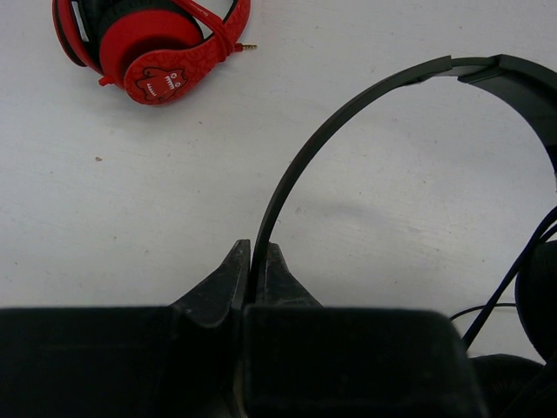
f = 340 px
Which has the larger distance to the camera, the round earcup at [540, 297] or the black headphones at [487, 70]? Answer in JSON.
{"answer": "round earcup"}
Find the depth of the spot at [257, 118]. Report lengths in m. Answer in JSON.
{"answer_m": 0.324}
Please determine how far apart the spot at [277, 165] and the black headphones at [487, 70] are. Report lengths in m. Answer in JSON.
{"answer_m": 0.217}
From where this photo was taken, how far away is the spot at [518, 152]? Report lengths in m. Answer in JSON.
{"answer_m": 0.299}
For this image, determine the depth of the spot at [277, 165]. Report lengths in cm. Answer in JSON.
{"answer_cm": 31.7}
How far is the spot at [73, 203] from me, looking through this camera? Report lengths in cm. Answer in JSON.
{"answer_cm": 32.9}
